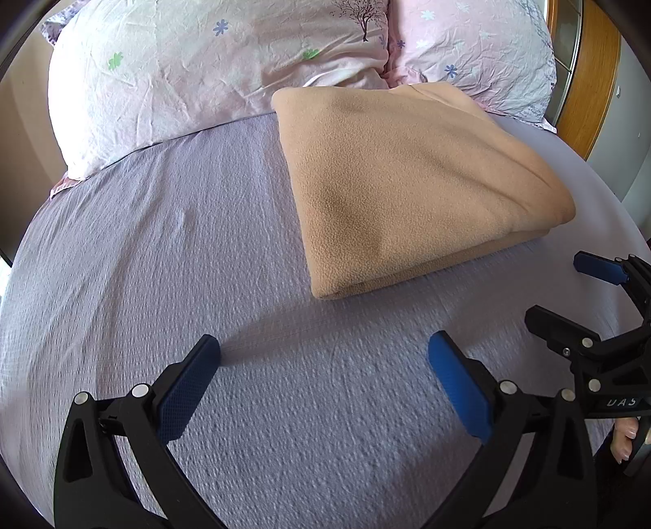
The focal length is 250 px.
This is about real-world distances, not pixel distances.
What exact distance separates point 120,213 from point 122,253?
0.173 feet

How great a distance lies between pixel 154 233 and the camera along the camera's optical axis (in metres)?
0.160

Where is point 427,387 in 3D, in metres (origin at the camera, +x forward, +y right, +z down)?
(0.109, 0.053, 0.063)

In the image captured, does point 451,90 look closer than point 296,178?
No

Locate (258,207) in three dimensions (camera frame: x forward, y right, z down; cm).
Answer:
(17.4, -4.6, -4.0)

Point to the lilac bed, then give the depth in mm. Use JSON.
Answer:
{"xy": [163, 252], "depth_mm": 151}

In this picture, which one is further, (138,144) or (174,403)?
(138,144)

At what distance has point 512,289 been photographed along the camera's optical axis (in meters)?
0.140

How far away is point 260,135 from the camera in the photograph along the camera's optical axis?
236mm

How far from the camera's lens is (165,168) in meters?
0.208

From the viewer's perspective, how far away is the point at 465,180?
0.111 m

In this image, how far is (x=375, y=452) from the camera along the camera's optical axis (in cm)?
9.1

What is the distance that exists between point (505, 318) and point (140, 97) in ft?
1.336

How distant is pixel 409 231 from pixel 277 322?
80 millimetres

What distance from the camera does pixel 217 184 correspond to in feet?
0.622

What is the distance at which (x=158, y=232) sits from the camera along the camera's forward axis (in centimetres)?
16.1

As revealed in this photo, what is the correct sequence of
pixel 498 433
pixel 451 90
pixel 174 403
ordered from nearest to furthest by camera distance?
pixel 498 433 → pixel 174 403 → pixel 451 90

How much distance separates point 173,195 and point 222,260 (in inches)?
3.67
